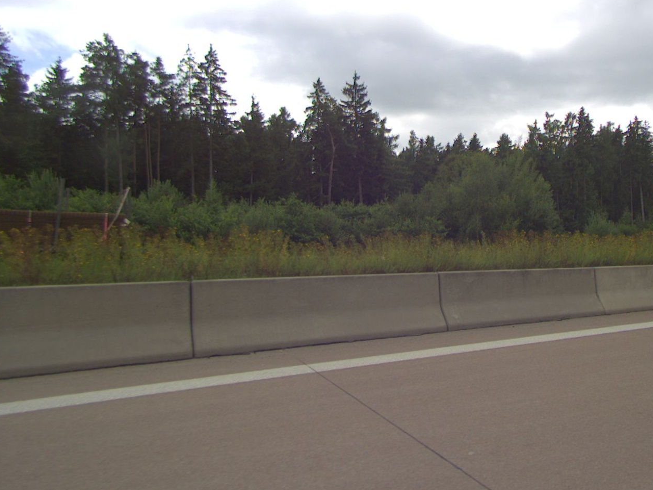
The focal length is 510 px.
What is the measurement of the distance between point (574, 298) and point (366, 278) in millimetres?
4126

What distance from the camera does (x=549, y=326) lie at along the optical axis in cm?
733

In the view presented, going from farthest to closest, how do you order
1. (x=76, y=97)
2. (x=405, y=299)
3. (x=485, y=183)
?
1. (x=76, y=97)
2. (x=485, y=183)
3. (x=405, y=299)

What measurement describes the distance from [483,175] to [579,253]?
5097 cm

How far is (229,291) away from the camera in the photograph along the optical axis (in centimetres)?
629

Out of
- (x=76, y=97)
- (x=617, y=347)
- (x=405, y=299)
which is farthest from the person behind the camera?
(x=76, y=97)

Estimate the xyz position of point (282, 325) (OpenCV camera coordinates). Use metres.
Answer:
(-0.53, 0.96, 6.50)

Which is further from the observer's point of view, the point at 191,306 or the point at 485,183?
the point at 485,183

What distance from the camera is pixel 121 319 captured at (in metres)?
5.85

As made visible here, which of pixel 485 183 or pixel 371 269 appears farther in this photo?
pixel 485 183

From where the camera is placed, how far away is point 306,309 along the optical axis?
6.69 metres

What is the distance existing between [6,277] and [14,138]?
6935 cm

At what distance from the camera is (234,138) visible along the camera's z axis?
75.5 meters

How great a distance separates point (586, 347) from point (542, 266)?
8.60 feet

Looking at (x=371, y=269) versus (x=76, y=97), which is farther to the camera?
(x=76, y=97)

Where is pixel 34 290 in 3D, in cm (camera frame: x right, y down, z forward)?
(-289, 43, 554)

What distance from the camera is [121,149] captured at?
73908mm

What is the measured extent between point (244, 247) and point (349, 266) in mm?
1557

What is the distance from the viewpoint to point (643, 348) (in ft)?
19.8

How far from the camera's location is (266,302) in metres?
6.50

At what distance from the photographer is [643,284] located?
9514 mm

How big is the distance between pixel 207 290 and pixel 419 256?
3112 millimetres

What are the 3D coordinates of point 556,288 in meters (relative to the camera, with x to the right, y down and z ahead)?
(3.99, 0.74, 8.51)
